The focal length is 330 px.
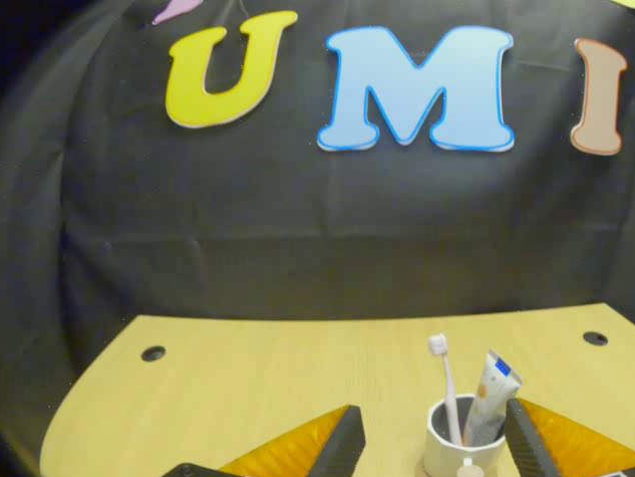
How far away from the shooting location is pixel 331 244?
630 millimetres

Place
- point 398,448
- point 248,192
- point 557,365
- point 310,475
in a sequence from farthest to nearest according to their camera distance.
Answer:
point 248,192, point 557,365, point 398,448, point 310,475

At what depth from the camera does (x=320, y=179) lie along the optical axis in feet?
1.968

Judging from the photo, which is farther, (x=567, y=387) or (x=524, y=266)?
(x=524, y=266)

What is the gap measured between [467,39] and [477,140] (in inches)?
9.51

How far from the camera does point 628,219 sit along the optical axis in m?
0.457

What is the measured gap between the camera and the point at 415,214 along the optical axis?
0.582 meters

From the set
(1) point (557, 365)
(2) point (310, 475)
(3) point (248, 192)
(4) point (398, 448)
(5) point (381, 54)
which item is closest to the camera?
(2) point (310, 475)

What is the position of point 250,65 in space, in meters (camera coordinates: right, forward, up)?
(-0.168, 0.555, 0.388)

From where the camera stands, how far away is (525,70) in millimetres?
440

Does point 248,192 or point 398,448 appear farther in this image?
point 248,192

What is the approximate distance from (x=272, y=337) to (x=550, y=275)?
2.000 feet

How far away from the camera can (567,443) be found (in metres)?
0.062

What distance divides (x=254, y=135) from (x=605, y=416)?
80.2 centimetres

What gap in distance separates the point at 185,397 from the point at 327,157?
53.2cm

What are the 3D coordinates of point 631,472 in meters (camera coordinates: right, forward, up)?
(0.075, 0.029, -0.071)

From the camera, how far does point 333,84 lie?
54.5 centimetres

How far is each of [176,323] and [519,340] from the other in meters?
0.760

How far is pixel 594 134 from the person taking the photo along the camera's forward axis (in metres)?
0.414

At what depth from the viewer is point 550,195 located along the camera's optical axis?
49.7cm

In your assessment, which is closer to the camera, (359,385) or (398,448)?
(398,448)

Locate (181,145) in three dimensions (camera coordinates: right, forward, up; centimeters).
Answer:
(-31.3, 63.3, 22.9)

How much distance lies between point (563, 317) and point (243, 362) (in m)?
0.670
